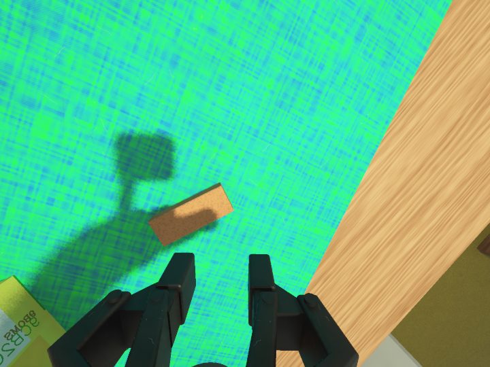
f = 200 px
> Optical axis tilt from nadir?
15°.
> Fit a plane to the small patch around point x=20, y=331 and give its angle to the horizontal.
90°.
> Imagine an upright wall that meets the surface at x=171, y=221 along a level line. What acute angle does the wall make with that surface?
90°.
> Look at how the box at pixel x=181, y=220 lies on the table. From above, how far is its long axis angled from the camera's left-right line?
25°.
